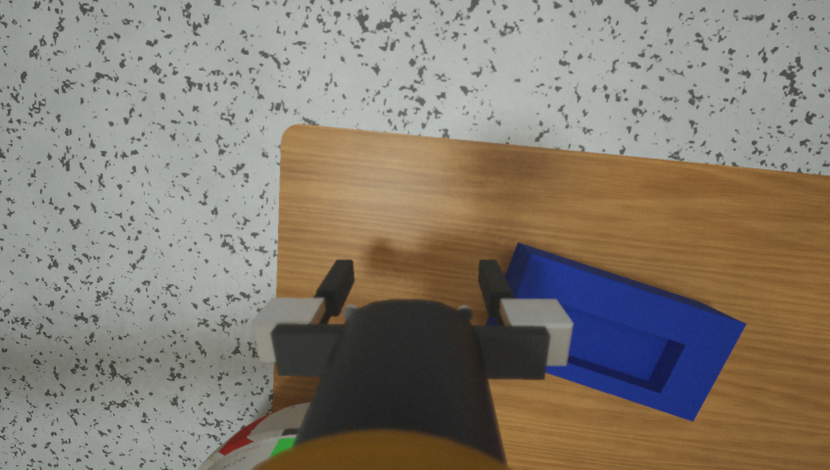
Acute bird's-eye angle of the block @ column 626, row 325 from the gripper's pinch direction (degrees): 18 degrees
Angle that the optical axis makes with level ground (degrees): 80 degrees
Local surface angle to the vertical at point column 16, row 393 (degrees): 90 degrees
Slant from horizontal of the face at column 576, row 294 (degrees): 0 degrees
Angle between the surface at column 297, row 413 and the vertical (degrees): 11 degrees
